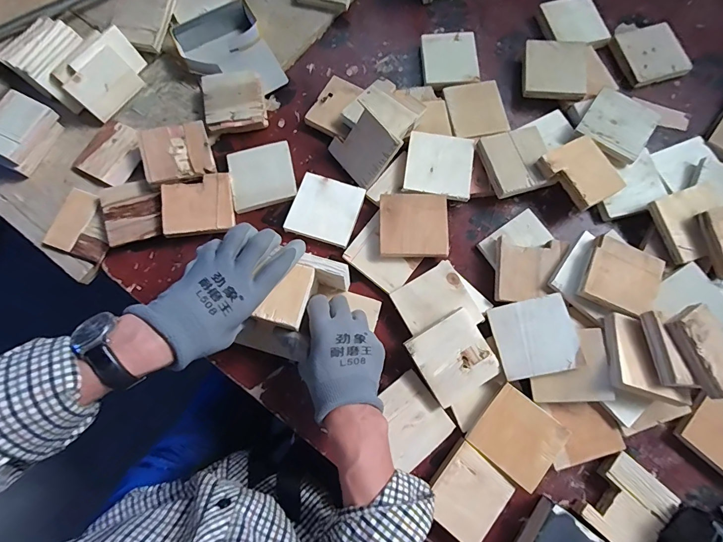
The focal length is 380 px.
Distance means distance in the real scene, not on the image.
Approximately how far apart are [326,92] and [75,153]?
38.4 cm

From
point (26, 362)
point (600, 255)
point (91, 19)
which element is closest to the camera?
point (26, 362)

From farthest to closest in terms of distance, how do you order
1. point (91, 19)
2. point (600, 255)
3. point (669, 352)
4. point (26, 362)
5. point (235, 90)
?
1. point (91, 19)
2. point (235, 90)
3. point (600, 255)
4. point (669, 352)
5. point (26, 362)

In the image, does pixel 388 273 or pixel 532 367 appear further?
pixel 388 273

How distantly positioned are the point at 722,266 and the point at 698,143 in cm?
19.1

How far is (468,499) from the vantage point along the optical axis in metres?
0.440

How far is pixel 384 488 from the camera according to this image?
0.360 m

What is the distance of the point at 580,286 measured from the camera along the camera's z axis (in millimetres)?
473

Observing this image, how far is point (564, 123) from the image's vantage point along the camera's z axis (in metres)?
0.563

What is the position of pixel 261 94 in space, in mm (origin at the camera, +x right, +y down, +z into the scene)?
(-150, -264, 574)

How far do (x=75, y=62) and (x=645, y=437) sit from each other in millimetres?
898

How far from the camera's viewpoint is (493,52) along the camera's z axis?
0.614 metres

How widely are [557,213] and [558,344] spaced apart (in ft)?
0.651

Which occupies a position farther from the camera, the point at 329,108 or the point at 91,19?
the point at 91,19

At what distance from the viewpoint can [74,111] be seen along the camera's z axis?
0.567 metres

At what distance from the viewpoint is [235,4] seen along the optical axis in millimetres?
601

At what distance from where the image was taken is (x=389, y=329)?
503 mm

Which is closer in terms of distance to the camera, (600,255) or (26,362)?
(26,362)

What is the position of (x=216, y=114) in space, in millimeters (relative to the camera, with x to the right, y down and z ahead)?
(-210, -227, 556)

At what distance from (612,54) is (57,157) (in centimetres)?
85.2

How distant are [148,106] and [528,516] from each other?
0.762 meters

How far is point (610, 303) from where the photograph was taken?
46.6 cm

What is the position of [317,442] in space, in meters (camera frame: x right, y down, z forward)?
(-0.054, 0.210, 0.470)
